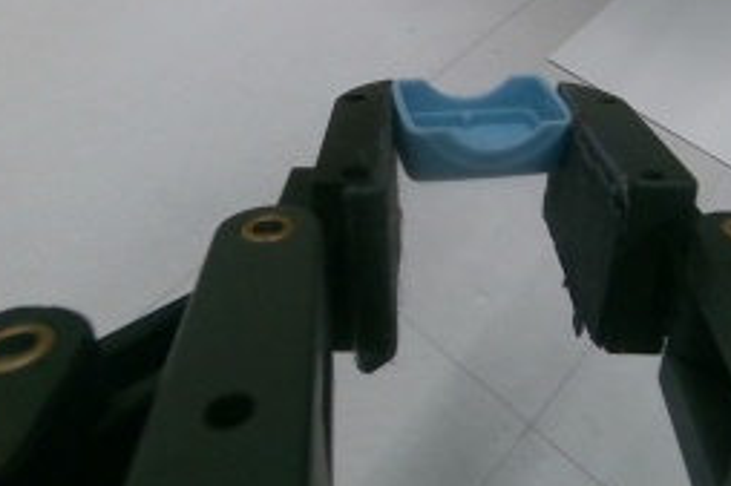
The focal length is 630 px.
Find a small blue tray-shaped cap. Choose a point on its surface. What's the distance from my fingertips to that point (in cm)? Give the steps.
Where the fingertips would meet: at (459, 168), depth ≈ 10.8 cm
Small blue tray-shaped cap: at (482, 122), depth ≈ 10.6 cm
Ahead = object depth − fingertip depth = 10.6 − 10.8 = -0.2 cm
Right of the fingertips ≈ 0.4 cm
Down from the fingertips ≈ -0.8 cm
Distance = √(ahead² + right² + down²) = √((-0.2)² + 0.4² + (-0.8)²) = 0.9 cm
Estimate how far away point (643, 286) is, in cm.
8.8
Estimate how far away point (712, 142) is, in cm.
19.6
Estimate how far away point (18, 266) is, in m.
0.169
